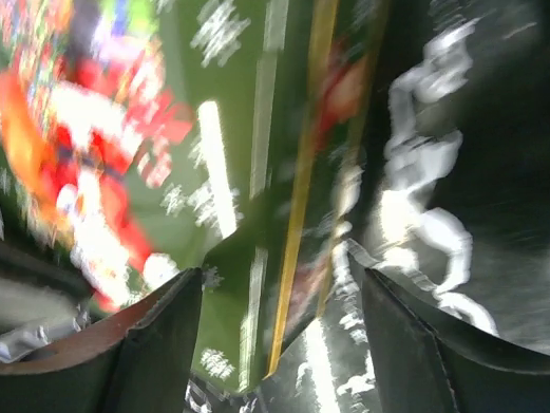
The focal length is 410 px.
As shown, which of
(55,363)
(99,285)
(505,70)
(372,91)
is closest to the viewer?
(55,363)

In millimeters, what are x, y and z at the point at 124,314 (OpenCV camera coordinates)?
(-37, 26, 100)

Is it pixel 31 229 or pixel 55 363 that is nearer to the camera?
pixel 55 363

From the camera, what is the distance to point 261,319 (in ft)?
0.48

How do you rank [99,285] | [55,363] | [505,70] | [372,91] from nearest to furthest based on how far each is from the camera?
[55,363], [505,70], [372,91], [99,285]

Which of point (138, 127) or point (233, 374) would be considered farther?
point (233, 374)

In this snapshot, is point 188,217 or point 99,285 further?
point 99,285

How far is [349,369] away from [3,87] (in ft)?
0.69

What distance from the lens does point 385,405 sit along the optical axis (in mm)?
112

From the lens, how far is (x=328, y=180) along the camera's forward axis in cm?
13.9

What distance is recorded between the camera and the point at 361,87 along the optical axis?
0.14 m

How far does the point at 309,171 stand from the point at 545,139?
76 millimetres

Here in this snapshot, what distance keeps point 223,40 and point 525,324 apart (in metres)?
0.15

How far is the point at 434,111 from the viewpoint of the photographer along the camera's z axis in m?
0.15

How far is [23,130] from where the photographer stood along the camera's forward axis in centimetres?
18.1

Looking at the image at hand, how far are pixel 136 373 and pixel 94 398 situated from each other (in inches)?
0.73

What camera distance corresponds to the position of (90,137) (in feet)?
0.52

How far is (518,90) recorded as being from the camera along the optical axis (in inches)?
5.08

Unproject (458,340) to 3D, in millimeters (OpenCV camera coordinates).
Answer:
(37, 27, 81)

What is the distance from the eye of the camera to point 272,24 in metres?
0.10

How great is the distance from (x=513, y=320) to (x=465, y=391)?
0.11 metres

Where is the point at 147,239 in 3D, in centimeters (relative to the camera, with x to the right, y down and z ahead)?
(-5.0, 1.3, 16.2)
